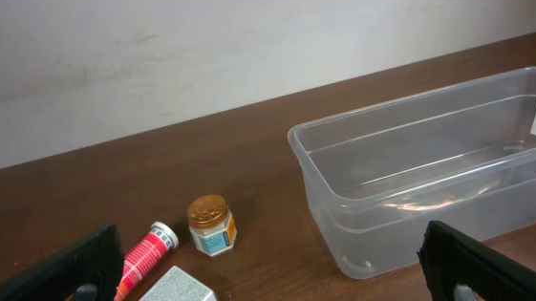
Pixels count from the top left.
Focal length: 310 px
To aim at the red tube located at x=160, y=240, where should the TCP go, across and up or down (centimetres)? Return JSON. Use signs: + is right and up. Answer: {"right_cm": -11.4, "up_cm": -16.3}
How should I move, left or right, to get my gripper in line with the jar? Return JSON. Answer: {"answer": "left"}
how far till the fingertips are even with the jar
(in centimetres) Return JSON. Answer: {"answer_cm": 15.9}
how far is the red tube in front of gripper along the direction its pointing
(in centimetres) Return JSON. Answer: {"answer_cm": 15.7}
